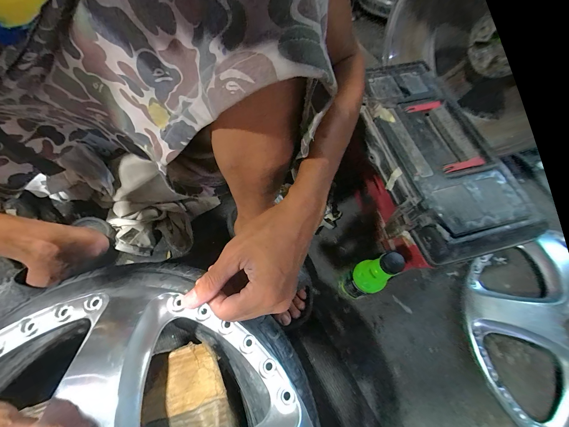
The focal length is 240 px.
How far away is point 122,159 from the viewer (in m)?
0.508

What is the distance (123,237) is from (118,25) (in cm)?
42.1

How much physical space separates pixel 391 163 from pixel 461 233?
0.156 metres

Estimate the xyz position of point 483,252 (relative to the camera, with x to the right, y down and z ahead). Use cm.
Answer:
(28.9, 5.7, 35.0)

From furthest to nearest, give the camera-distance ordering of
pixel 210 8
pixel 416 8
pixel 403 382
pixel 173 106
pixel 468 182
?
1. pixel 416 8
2. pixel 403 382
3. pixel 468 182
4. pixel 173 106
5. pixel 210 8

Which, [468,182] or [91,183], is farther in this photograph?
[91,183]

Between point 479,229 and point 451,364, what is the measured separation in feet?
0.930

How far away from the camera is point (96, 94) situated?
0.767ft

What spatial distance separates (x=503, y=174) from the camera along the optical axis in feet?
1.273

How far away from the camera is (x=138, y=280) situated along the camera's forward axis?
349 millimetres

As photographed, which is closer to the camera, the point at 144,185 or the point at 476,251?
the point at 476,251

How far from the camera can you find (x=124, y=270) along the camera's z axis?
36.6cm

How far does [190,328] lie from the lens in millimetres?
349

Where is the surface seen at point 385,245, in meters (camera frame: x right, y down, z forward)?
(0.215, 0.068, 0.513)

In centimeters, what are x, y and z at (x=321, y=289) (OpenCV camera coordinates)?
(8.0, 16.2, 51.5)

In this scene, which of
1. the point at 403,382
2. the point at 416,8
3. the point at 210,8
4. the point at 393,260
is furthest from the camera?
the point at 416,8

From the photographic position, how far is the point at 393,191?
41.1 centimetres

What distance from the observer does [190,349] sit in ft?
0.952

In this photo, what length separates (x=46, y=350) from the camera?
329 mm

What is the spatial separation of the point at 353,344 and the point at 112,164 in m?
0.614

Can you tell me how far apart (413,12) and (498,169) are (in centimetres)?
52.2

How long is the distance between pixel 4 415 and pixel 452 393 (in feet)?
1.941
